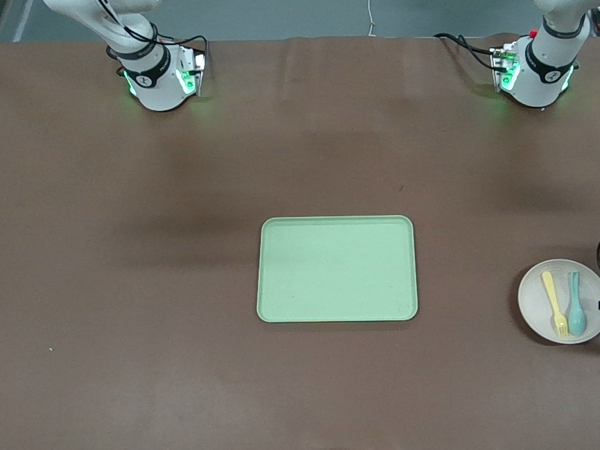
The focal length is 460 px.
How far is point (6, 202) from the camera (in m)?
1.209
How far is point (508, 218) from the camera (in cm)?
116.3
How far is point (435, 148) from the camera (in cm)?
124.2
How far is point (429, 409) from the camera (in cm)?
100.7
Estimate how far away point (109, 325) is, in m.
1.089
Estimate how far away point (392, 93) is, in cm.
129.8
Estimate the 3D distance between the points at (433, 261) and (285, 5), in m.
2.068
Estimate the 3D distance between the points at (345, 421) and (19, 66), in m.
1.390
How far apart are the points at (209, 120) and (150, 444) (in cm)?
84.3
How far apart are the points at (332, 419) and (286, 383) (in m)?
0.128
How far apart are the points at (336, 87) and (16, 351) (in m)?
1.053
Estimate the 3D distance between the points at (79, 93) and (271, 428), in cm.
109.6
